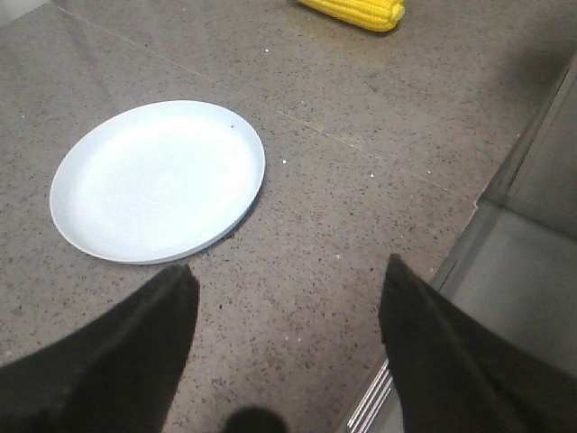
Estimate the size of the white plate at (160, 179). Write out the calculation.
True span ≈ 18.2 cm
Opposite edges: (50, 209), (265, 156)
Span in pixels = sqrt((265 - 50)^2 + (209 - 156)^2) = 221 px
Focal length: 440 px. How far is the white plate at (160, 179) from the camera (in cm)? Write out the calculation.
Distance = focal length * true span / span in pixels = 440 * 18.2 / 221 = 36.2 cm
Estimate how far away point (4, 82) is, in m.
0.520
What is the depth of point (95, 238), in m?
0.359
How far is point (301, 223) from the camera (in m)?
0.365
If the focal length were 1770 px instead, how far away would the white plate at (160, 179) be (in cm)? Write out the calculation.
Distance = focal length * true span / span in pixels = 1770 * 18.2 / 221 = 145.8 cm
